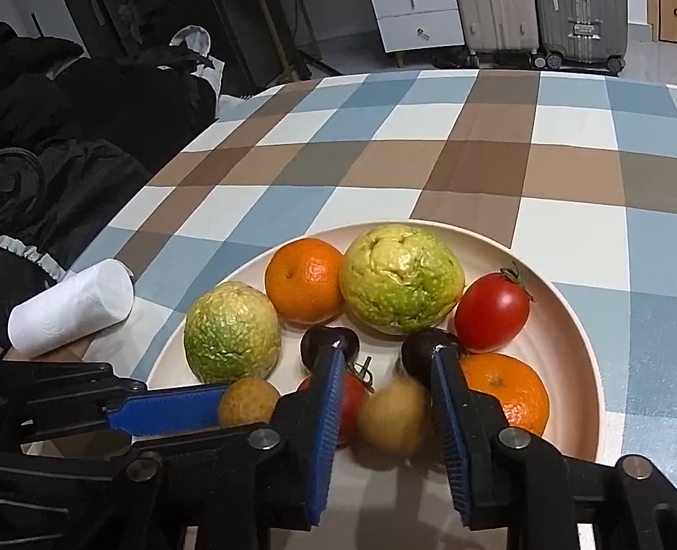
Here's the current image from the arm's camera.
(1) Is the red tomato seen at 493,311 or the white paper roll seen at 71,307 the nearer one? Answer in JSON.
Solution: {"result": "red tomato"}
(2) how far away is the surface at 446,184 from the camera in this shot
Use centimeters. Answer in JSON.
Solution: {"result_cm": 29.6}
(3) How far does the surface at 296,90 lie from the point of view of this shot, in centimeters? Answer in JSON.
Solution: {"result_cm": 54.9}
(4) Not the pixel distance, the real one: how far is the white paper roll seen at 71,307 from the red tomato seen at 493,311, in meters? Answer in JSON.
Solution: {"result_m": 0.300}
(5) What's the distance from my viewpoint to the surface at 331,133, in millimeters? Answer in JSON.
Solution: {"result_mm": 410}
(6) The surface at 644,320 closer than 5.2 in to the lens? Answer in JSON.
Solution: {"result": false}
